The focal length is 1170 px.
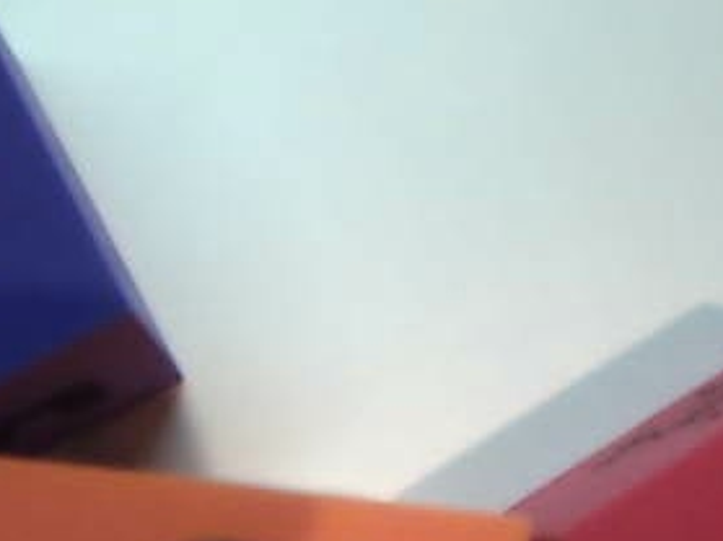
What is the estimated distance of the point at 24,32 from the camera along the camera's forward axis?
15.9cm

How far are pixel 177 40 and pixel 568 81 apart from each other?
0.174 ft

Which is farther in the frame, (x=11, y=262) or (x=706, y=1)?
(x=706, y=1)

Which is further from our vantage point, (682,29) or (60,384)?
(682,29)

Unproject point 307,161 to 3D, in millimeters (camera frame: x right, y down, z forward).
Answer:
(-7, -14, 158)

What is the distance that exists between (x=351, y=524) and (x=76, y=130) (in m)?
0.080

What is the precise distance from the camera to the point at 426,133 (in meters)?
0.159

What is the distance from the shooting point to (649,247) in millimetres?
158

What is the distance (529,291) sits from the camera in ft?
0.511

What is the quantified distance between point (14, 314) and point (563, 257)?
8.0 centimetres

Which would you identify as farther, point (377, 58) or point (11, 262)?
point (377, 58)

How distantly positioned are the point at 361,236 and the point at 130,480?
0.066 m

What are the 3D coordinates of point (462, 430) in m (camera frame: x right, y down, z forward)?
(0.013, 0.021, 0.152)

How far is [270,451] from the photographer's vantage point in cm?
15.0

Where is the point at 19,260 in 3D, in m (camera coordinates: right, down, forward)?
(-0.030, -0.001, 0.102)

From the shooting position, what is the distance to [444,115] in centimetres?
16.0

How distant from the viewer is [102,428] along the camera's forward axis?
149 mm

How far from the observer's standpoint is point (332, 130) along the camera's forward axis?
15.9cm

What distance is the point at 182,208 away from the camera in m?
0.156

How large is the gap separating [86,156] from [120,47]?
0.052ft
